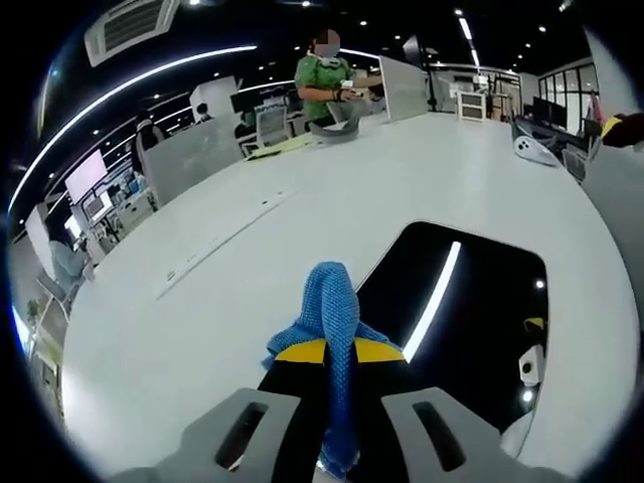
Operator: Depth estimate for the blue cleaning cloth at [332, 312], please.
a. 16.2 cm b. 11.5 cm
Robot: b.
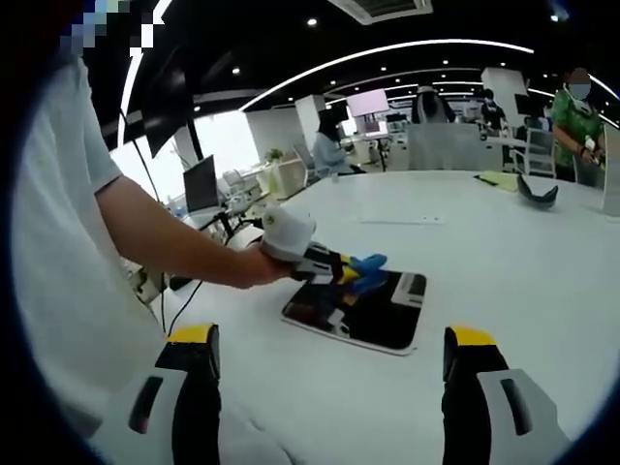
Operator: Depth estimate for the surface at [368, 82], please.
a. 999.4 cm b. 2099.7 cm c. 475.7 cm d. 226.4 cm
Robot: c.
